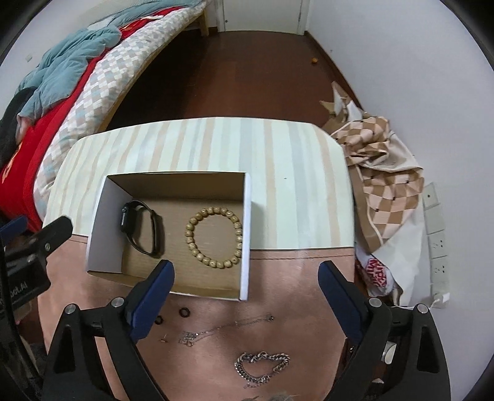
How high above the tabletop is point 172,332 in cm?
~0.0 cm

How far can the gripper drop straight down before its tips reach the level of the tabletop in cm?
~9.9 cm

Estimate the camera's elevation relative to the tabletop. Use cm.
~23.3 cm

